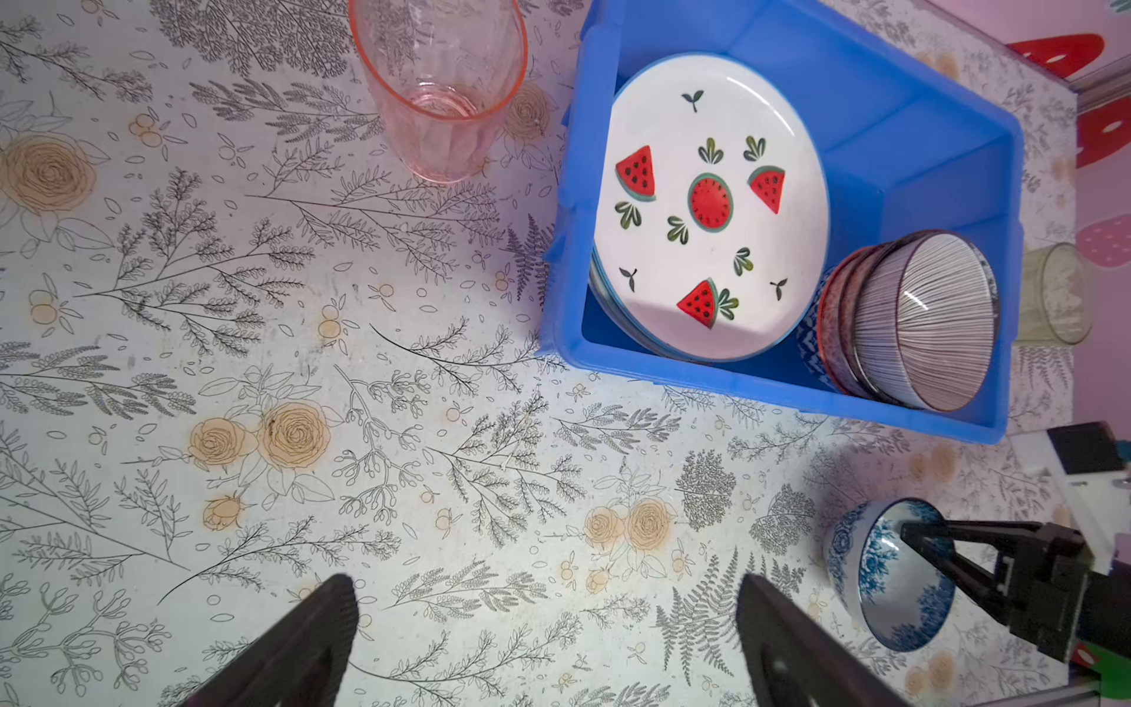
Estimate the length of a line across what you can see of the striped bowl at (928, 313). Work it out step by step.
Physical size ~ 11.4 cm
Opposite edges: (907, 405), (946, 231)
Apparent size = sqrt((946 - 907)**2 + (405 - 231)**2) = 178 px
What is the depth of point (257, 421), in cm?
24.4
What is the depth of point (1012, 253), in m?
0.31
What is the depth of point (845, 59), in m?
0.28
